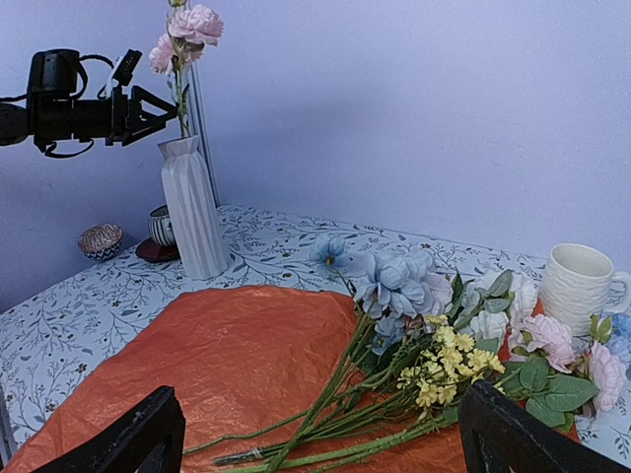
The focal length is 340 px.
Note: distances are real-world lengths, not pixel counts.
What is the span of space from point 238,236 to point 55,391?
1.613 ft

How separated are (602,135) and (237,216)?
80.8 cm

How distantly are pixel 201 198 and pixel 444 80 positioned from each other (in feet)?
1.45

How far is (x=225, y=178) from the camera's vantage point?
920 millimetres

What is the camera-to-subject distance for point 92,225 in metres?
0.70

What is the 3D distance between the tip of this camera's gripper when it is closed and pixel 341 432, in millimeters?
190

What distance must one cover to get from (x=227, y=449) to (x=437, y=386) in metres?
0.19

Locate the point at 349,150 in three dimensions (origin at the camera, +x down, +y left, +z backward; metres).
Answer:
(-0.168, -0.064, -0.652)

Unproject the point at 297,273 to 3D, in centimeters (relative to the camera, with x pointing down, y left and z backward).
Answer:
(6.3, 3.3, -54.9)

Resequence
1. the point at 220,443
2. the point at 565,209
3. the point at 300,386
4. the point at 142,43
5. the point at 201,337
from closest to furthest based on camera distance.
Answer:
1. the point at 220,443
2. the point at 300,386
3. the point at 201,337
4. the point at 565,209
5. the point at 142,43

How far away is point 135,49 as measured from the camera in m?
0.69

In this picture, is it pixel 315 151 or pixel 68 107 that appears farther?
pixel 315 151

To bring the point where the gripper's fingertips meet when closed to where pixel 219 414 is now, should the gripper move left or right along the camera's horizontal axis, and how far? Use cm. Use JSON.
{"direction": "left", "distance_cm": 9.8}

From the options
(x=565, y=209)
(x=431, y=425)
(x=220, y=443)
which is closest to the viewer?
(x=431, y=425)

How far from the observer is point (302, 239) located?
0.67 m

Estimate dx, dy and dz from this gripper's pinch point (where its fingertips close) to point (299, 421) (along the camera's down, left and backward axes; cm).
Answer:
(12.3, 1.8, -19.0)

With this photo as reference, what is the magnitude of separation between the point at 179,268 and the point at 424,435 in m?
0.52

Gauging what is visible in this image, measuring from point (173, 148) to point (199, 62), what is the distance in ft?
1.60

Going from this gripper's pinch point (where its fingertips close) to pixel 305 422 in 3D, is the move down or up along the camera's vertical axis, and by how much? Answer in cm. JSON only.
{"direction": "down", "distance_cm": 10.4}

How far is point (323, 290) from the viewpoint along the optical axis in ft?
1.64

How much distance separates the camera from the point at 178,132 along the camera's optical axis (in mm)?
862

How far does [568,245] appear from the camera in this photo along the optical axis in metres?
0.36

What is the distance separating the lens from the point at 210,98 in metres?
0.83

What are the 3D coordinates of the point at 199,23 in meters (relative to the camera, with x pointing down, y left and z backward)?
(-0.278, 0.154, -0.362)

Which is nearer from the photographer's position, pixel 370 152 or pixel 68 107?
pixel 68 107

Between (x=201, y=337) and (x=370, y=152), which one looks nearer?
(x=201, y=337)

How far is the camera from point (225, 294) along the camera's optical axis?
1.521 ft
